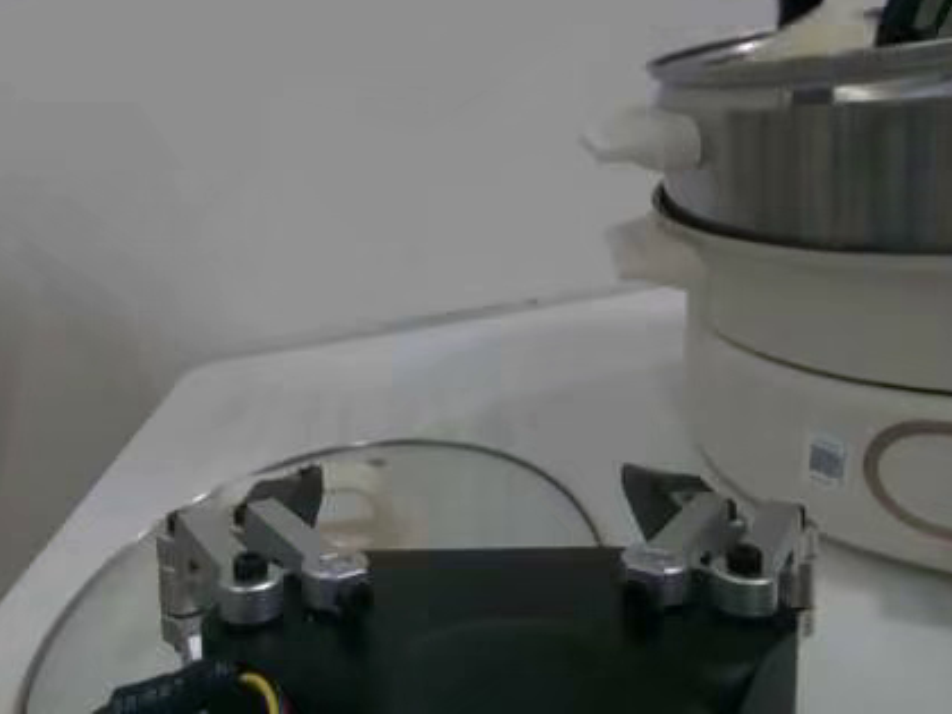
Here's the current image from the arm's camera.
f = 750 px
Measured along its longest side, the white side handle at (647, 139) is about 53 mm.
